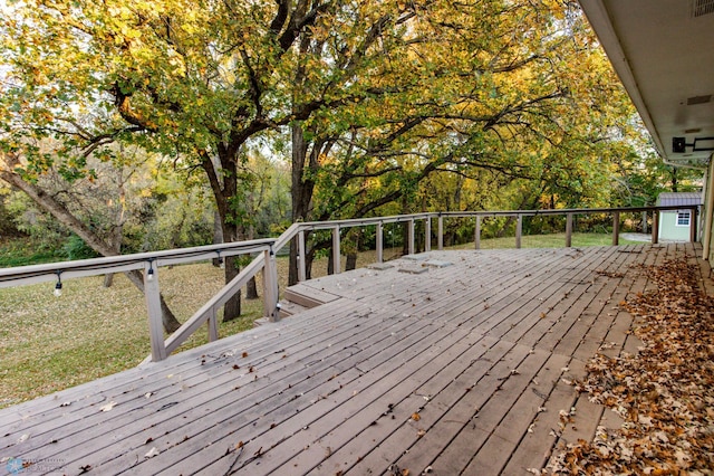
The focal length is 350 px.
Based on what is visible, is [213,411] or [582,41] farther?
[582,41]

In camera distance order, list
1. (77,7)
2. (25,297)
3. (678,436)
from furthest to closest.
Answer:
1. (25,297)
2. (77,7)
3. (678,436)

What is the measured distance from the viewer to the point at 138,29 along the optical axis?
5.05 m

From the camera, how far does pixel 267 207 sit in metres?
17.7

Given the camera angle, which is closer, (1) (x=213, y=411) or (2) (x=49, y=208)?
(1) (x=213, y=411)

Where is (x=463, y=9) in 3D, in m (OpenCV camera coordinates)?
(1.98, -4.24, 6.42)

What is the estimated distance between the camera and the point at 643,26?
230cm

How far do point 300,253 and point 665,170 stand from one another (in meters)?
22.1

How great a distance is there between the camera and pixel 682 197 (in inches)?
596

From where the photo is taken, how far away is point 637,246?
8359mm

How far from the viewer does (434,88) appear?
658 cm

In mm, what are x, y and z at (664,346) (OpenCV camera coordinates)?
(2484, 879, 2789)

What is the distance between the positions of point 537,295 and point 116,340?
10.5m

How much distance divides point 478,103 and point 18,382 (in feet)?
38.7

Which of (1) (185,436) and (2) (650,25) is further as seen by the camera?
(2) (650,25)

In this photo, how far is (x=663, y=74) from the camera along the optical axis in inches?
124

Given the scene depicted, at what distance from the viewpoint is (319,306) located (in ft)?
13.4

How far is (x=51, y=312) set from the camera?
12.1 metres

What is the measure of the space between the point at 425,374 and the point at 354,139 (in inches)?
300

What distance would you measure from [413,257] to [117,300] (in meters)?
12.4

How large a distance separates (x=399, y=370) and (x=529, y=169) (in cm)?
762

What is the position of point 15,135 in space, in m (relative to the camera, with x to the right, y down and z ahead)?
(-5.37, -1.60, 5.42)

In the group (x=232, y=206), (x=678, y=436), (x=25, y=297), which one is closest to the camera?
(x=678, y=436)
